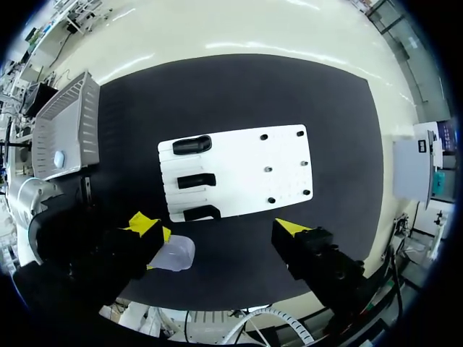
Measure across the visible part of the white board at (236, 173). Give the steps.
Physical size ~ 15.4 cm
Endpoints: (231, 132), (242, 214)
Size in the image = sqrt((242 - 231)**2 + (214 - 132)**2) = 83 px
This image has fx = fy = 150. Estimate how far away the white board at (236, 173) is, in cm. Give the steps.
Depth = focal length * physical size / size in the image = 150 * 15.4 / 83 = 27.8 cm
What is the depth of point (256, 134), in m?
0.274
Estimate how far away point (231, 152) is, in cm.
27.4
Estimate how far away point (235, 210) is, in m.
0.277
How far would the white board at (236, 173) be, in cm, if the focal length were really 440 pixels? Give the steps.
Depth = focal length * physical size / size in the image = 440 * 15.4 / 83 = 81.6 cm
